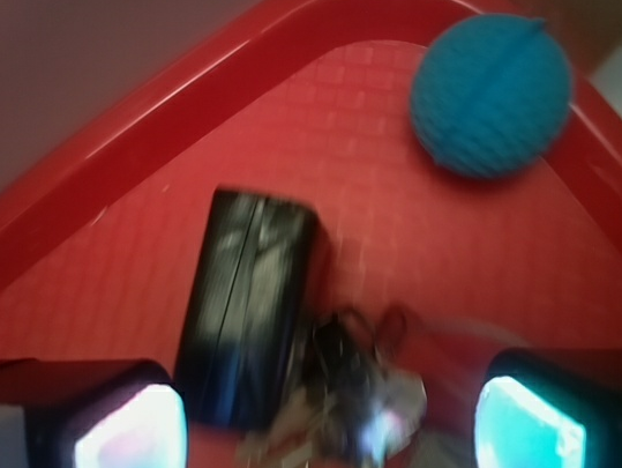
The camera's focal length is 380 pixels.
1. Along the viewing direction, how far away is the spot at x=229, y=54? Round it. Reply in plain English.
Depth: 12cm.
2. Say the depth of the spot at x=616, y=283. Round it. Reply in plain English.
The depth is 11cm.
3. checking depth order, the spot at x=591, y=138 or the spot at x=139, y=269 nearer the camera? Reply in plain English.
The spot at x=591, y=138, by the look of it.
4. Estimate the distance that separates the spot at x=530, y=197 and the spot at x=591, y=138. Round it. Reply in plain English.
Around 2cm, point to point.
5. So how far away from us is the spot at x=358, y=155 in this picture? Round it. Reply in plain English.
Maybe 13cm.
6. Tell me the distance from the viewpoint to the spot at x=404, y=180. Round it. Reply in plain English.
12cm, roughly.
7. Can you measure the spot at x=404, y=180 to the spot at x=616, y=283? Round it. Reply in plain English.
That's roughly 7cm.
